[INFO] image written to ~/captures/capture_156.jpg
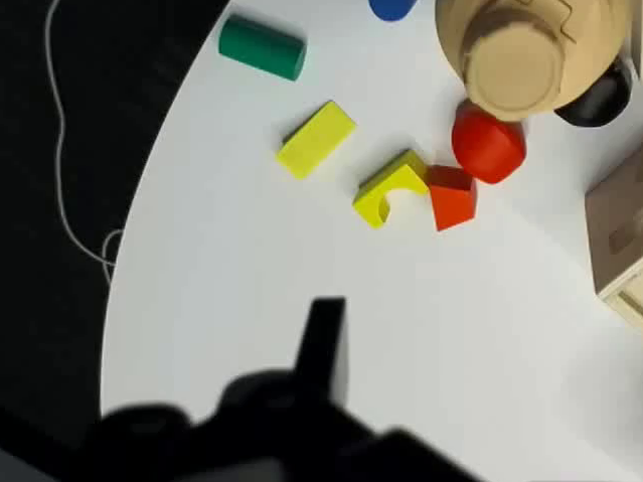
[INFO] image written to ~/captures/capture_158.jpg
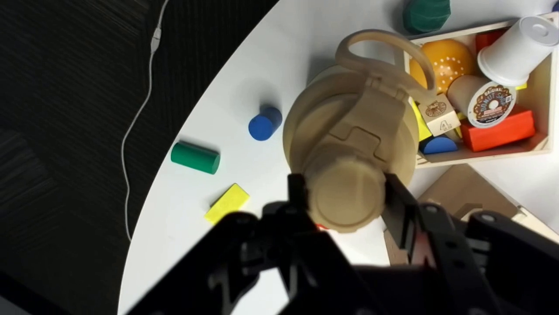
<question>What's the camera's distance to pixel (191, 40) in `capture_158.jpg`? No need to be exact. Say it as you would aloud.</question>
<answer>One hundred sixteen centimetres.</answer>
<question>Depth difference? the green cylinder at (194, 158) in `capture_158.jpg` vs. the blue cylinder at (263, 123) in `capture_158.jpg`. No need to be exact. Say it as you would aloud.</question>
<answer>Seven centimetres.</answer>
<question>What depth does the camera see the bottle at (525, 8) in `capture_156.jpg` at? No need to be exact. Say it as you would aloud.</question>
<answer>Twenty-nine centimetres.</answer>
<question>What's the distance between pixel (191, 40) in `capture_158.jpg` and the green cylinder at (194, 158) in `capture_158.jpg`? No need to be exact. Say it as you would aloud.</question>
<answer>Eighty-eight centimetres.</answer>
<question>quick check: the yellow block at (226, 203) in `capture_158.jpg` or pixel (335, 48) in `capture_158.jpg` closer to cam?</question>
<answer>Pixel (335, 48) in `capture_158.jpg`.</answer>
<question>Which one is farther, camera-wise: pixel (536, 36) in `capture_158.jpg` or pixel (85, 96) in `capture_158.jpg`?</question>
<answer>Pixel (85, 96) in `capture_158.jpg`.</answer>
